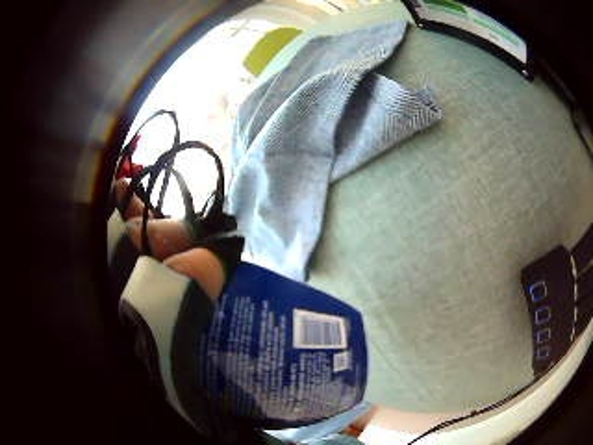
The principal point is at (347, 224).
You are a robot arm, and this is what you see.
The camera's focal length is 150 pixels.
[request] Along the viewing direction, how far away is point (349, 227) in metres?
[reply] About 0.131 m
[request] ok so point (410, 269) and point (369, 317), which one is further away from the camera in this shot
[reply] Point (369, 317)
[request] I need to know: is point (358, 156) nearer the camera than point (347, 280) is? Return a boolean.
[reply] True
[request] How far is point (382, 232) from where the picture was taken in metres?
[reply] About 0.113 m
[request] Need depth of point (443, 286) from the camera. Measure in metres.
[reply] About 0.086 m
